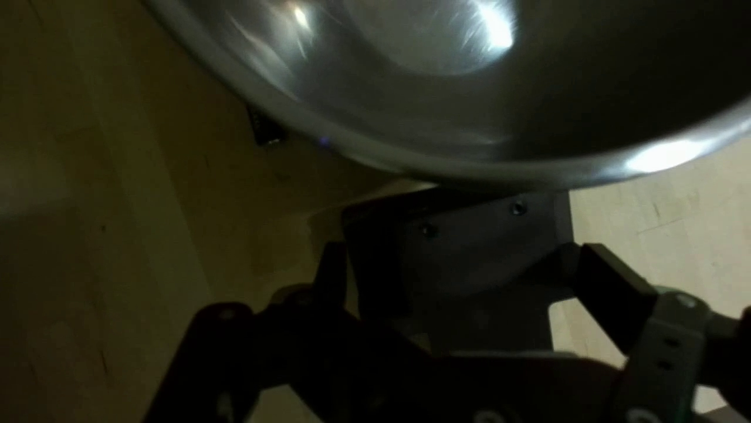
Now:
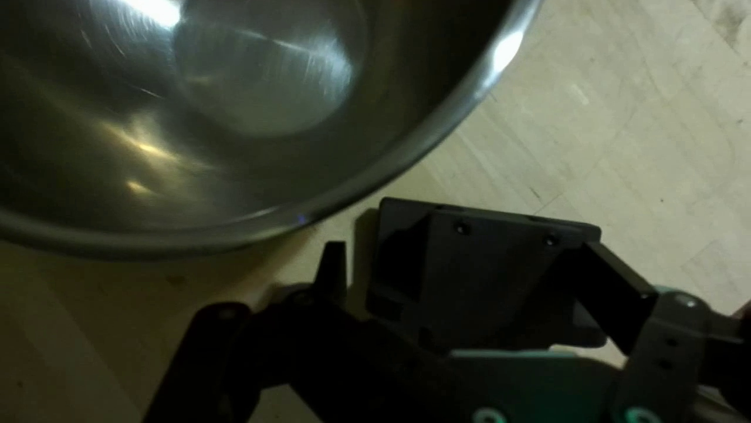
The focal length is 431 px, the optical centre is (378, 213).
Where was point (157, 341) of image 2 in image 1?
[247, 230]
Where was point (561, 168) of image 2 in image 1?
[690, 194]
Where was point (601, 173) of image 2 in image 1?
[727, 211]
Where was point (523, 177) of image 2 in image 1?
[650, 190]
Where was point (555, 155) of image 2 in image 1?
[689, 180]
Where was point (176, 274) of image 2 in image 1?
[285, 172]
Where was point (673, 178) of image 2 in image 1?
out of view
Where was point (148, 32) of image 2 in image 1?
out of view
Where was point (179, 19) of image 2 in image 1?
out of view
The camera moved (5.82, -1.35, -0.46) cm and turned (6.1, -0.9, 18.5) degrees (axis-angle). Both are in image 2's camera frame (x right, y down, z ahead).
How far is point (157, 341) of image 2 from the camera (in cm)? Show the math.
Same point in image 1: (247, 230)
Lens distortion: small
Without the rotation = (247, 230) rotated by (-6.1, 0.9, -18.5) degrees = (272, 316)
Parallax in x = 272 − 157 = 115 px
Pixels from centre = 272 − 378 = -106 px
Depth = (focal length × move right − pixels from centre × move ahead) ÷ parallax = (431 × 5.82 − (-106) × (-0.46)) ÷ 115 = (2508.42 − 48.76) ÷ 115 = 2459.66 ÷ 115 = 21.4 cm
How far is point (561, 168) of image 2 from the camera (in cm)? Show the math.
Same point in image 1: (690, 194)
Lens distortion: small
Without the rotation = (690, 194) rotated by (-6.1, 0.9, -18.5) degrees = (682, 140)
Parallax in x = 682 − 561 = 121 px
Pixels from centre = 682 − 378 = 304 px
Depth = (focal length × move right − pixels from centre × move ahead) ÷ parallax = (431 × 5.82 − 304 × (-0.46)) ÷ 121 = (2508.42 − (-139.84)) ÷ 121 = 2648.26 ÷ 121 = 21.9 cm
